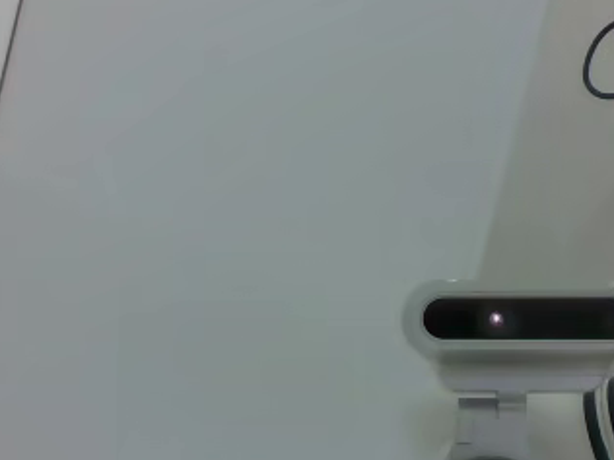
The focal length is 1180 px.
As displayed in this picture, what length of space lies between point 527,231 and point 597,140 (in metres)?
0.19

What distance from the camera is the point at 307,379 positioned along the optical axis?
0.90m

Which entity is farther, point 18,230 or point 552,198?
point 552,198

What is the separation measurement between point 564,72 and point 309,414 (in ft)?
4.27

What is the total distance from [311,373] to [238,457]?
0.09 meters

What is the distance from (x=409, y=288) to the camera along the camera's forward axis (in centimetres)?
89.4

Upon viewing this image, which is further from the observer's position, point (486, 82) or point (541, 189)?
point (541, 189)

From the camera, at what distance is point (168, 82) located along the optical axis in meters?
0.94

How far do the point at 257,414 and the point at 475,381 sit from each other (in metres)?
0.38

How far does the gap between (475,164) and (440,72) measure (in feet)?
0.25

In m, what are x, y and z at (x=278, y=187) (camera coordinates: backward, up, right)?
(-0.917, 0.033, -0.022)

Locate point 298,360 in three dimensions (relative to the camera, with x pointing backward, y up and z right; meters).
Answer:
(-0.899, -0.100, -0.007)

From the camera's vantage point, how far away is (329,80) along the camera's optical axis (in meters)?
0.92

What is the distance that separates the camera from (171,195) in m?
0.93

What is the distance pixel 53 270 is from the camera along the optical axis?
3.064 ft

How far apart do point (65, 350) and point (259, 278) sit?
0.539 feet

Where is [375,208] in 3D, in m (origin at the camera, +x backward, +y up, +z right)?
(-0.906, 0.016, 0.053)

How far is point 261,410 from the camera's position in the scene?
89.8 cm

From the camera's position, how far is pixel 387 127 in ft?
3.00

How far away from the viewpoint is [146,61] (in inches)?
37.06

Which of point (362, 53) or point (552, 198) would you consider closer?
point (362, 53)
